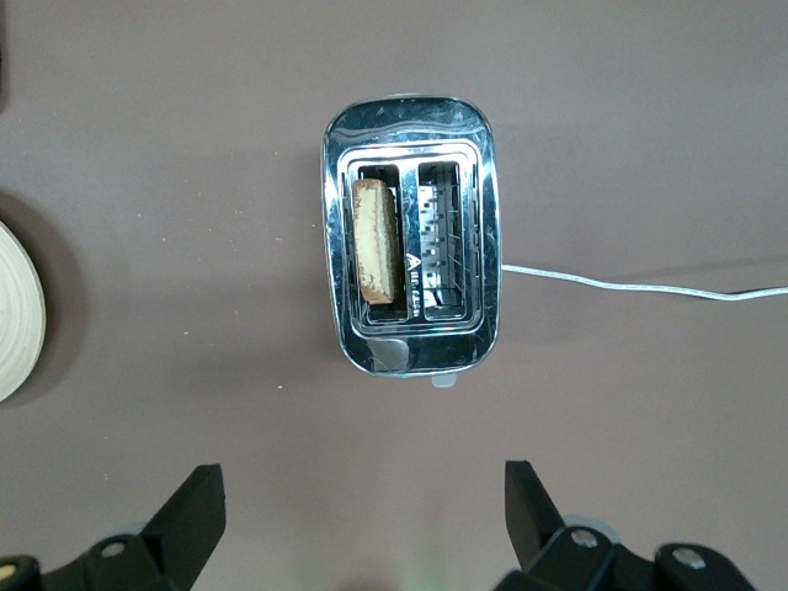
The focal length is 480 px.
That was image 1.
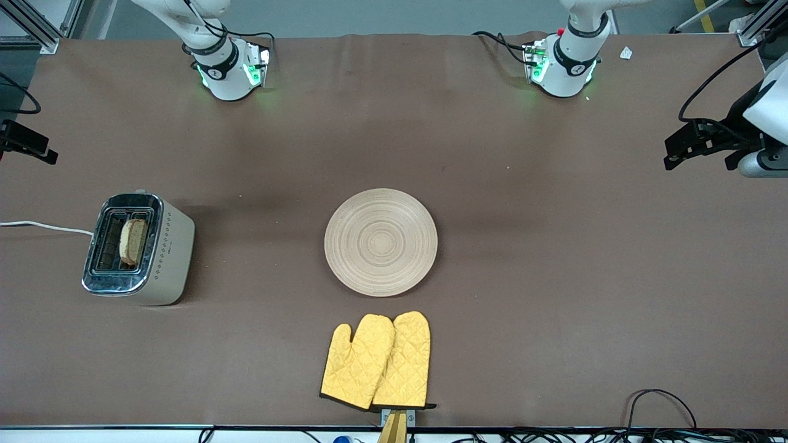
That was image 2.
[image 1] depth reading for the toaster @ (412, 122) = 0.40 metres
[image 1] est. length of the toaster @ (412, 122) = 0.25 metres
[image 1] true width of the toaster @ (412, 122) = 0.15 metres
